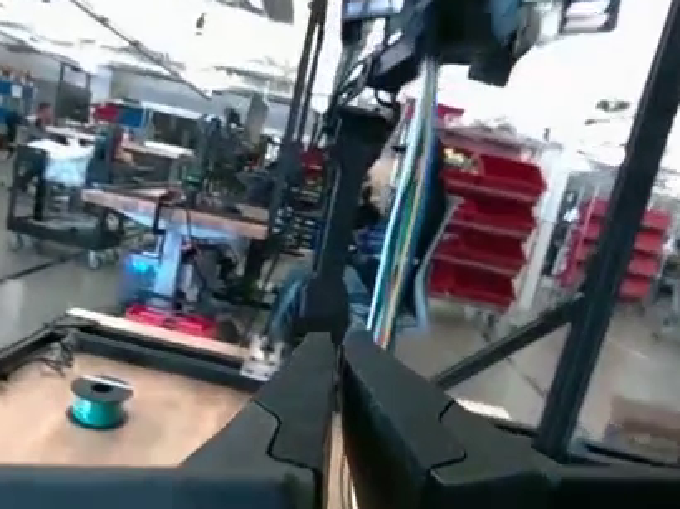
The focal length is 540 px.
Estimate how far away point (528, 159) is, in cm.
441.1
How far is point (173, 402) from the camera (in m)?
0.66
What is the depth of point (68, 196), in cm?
421.1
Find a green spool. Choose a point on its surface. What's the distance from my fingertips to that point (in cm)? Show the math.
Where the fingertips would meet: pixel (332, 356), depth ≈ 11.0 cm
Green spool: pixel (97, 410), depth ≈ 58.1 cm
Forward = object depth - fingertip depth = 58.1 - 11.0 = 47.1 cm
Right of the fingertips ≈ -21.1 cm
Down from the fingertips ≈ 14.1 cm
Straight-line distance = √(forward² + right² + down²) = √(47.1² + (-21.1)² + 14.1²) = 53.5 cm
